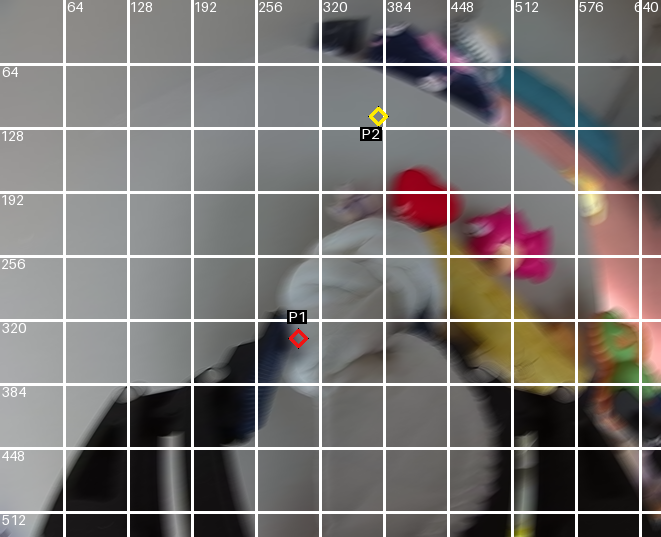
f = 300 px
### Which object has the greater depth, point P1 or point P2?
point P2

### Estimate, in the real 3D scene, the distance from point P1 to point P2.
~25.0 cm

